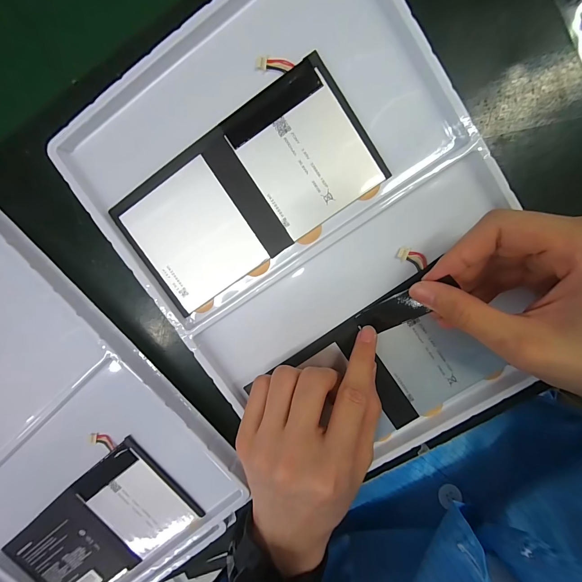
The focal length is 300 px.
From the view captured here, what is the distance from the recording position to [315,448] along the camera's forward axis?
16.9cm

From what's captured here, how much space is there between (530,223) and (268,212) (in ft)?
0.483

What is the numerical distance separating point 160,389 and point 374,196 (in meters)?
0.217

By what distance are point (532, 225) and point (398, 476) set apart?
0.240 metres

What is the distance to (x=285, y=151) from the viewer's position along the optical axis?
201mm

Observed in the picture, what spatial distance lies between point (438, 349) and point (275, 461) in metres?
0.136

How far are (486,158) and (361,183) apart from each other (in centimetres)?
7.8

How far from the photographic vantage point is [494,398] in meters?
0.214

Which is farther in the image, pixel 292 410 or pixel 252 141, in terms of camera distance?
pixel 252 141

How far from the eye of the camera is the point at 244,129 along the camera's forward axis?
0.201 m

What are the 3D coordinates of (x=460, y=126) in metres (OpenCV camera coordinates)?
(0.106, -0.103, 0.187)

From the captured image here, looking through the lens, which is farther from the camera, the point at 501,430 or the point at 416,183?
the point at 501,430

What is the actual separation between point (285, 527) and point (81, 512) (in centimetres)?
19.9

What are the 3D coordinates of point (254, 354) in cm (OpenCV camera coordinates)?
(-2.8, 4.8, 22.8)

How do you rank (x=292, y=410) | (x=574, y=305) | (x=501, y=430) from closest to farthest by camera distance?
(x=574, y=305)
(x=292, y=410)
(x=501, y=430)

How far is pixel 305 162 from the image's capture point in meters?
0.201

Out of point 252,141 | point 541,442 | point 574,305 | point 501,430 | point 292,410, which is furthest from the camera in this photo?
point 501,430

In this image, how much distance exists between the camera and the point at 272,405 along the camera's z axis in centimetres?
18.5

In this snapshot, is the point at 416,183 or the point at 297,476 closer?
the point at 297,476

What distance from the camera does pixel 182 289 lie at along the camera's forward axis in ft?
0.723

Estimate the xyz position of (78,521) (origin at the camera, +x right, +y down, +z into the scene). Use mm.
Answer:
(-188, 204, 265)

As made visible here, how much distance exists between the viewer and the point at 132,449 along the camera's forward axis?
250mm

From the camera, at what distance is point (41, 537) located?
269 millimetres
